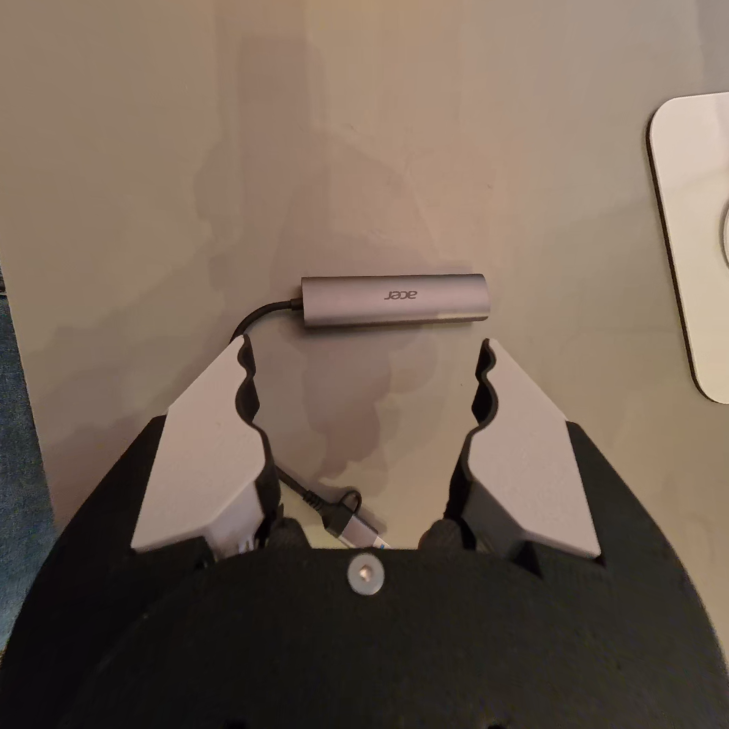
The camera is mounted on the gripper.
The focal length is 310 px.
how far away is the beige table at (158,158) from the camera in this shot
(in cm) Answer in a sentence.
The beige table at (158,158) appears at a camera distance of 16.6 cm.
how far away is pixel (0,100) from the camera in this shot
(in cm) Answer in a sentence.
The depth of pixel (0,100) is 15.3 cm.
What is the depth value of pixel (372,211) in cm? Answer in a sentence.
From where the picture was taken, pixel (372,211) is about 18.7 cm away.
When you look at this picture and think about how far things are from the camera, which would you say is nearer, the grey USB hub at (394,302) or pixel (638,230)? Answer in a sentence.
Of the grey USB hub at (394,302) and pixel (638,230), the lower depth value goes to the grey USB hub at (394,302).
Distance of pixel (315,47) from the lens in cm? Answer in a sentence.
The scene depth at pixel (315,47) is 18.1 cm.
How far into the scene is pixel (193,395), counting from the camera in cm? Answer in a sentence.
From where the picture was taken, pixel (193,395) is about 9.3 cm away.
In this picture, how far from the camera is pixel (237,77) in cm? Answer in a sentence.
From the lens, pixel (237,77) is about 17.3 cm away.
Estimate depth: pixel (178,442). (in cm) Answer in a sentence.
From where the picture was taken, pixel (178,442) is about 7.7 cm away.
